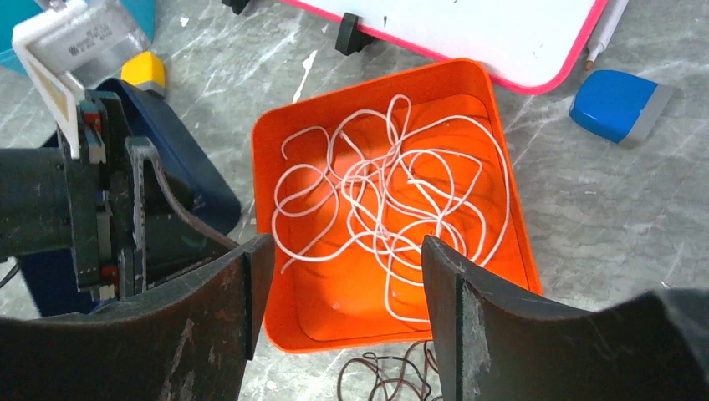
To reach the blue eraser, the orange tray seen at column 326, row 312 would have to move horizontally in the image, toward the right.
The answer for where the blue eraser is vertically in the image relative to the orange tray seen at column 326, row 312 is up.
